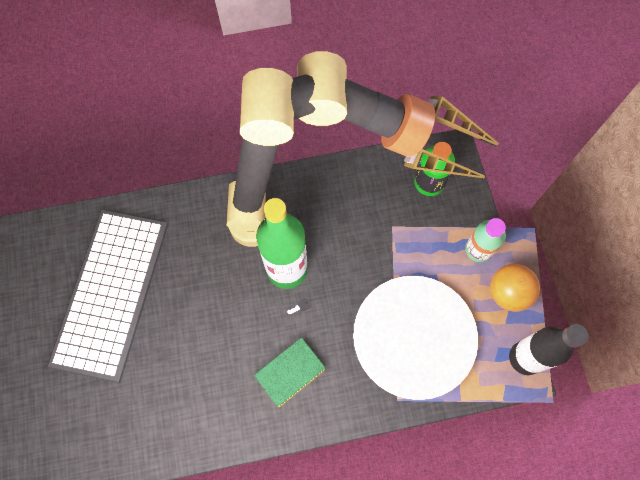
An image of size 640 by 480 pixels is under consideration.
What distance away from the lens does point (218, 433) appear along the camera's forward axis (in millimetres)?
1044

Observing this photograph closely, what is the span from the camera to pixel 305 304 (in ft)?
3.647

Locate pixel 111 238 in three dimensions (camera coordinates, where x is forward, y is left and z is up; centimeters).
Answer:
(114.0, 38.5, 0.3)

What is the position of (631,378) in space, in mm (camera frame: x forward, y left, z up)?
(1476, -745, -331)

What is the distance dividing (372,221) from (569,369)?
0.907m

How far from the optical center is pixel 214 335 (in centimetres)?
109.8

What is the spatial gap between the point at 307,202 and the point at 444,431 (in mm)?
849

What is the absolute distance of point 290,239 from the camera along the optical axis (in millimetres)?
926

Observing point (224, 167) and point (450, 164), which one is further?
point (224, 167)

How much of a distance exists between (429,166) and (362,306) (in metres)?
0.324

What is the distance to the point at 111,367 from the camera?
3.492 ft

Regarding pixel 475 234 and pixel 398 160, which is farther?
pixel 398 160

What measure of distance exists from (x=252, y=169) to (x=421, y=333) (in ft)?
1.444

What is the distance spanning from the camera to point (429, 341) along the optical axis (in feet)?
3.570

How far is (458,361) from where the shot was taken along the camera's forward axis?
1.069 meters

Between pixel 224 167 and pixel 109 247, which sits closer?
pixel 109 247

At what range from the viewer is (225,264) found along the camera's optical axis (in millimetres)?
1140
